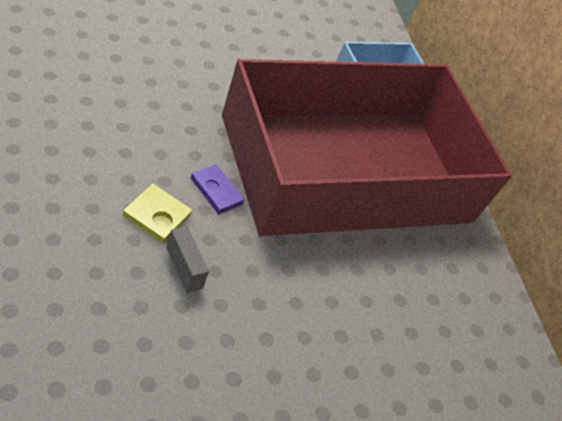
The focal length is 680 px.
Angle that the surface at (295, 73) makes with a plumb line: 0 deg
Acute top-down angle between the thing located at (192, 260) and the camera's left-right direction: 63 deg
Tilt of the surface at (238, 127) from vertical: 0 deg
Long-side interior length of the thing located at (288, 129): 32.3 cm
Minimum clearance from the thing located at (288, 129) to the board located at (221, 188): 0.8 cm
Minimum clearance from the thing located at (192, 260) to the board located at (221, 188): 7.2 cm
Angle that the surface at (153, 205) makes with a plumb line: 89 deg
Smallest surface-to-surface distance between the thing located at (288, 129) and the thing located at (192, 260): 10.3 cm
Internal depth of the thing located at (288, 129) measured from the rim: 9.9 cm
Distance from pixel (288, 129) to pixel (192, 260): 31.8 cm
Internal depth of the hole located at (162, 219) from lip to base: 1.0 cm
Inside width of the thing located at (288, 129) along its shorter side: 21.0 cm
